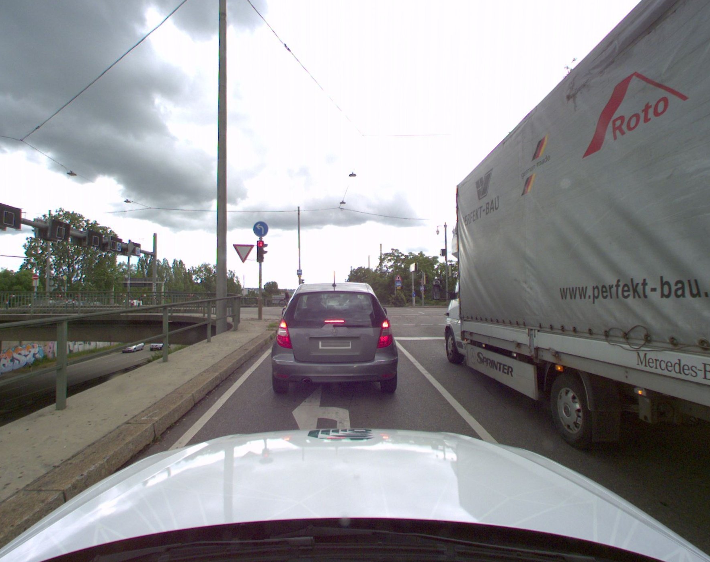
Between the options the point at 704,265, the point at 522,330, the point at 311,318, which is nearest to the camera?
the point at 704,265

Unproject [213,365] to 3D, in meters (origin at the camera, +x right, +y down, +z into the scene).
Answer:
(-2.35, 1.38, 6.32)

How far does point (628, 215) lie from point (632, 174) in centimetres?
27

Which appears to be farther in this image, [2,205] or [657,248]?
[2,205]

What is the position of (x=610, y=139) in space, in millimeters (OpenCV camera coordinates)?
(1853, -1018, 2955)

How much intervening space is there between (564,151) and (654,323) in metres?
1.70

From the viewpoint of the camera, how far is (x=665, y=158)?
94.9 inches

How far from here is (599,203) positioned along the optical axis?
3.08m

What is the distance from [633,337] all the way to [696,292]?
0.55 metres

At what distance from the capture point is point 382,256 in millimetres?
76810

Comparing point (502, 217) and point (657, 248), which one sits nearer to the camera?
point (657, 248)

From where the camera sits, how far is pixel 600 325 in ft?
10.0

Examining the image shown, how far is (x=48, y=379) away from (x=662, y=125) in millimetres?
46459

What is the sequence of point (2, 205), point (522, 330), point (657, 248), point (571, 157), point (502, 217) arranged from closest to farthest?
1. point (657, 248)
2. point (571, 157)
3. point (522, 330)
4. point (502, 217)
5. point (2, 205)

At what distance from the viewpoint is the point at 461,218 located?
621 centimetres

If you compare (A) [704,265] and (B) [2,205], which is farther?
(B) [2,205]

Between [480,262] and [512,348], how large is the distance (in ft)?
3.90

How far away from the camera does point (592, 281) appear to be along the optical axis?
312 cm

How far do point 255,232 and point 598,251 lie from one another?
1362 centimetres

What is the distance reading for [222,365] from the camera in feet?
21.0

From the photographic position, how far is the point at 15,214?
71.5 ft

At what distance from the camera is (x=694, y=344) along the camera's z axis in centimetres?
224

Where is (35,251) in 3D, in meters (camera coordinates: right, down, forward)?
(-58.45, -5.30, 68.00)
